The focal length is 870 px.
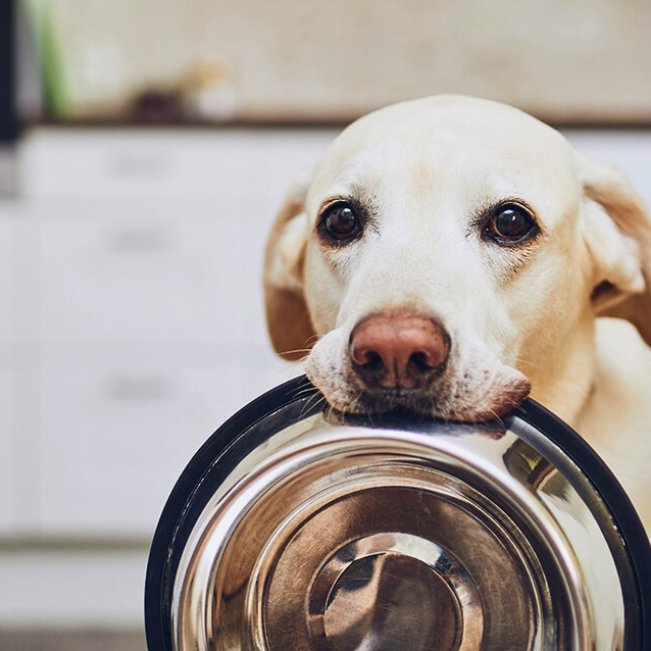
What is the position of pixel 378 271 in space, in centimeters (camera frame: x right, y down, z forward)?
(3, -4, 57)

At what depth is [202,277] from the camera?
2094mm

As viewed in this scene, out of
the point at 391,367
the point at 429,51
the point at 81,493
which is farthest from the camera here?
the point at 429,51

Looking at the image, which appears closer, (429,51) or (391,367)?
(391,367)

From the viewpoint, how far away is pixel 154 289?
2.10 m

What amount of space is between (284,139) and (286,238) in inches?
52.3

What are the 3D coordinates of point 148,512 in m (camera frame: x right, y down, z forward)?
(-0.42, 0.45, 2.09)

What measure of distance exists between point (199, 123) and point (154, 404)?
0.67 meters

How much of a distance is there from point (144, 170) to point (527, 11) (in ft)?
4.68

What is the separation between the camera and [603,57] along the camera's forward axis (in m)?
2.77

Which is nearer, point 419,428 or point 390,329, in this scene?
point 419,428

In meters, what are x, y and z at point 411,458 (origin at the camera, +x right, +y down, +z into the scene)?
(0.04, 0.06, 0.40)

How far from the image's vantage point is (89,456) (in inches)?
82.3

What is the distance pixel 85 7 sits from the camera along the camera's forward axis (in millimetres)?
2798

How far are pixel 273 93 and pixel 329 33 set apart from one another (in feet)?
0.85

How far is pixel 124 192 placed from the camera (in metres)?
2.10

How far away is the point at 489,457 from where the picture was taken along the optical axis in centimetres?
38

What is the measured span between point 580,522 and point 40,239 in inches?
76.2

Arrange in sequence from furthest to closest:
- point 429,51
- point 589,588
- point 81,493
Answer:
point 429,51
point 81,493
point 589,588

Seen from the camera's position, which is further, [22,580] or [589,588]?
[22,580]

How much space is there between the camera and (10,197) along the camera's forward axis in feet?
6.94

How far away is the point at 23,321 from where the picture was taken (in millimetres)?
2127

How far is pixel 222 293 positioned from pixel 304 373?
5.41 ft
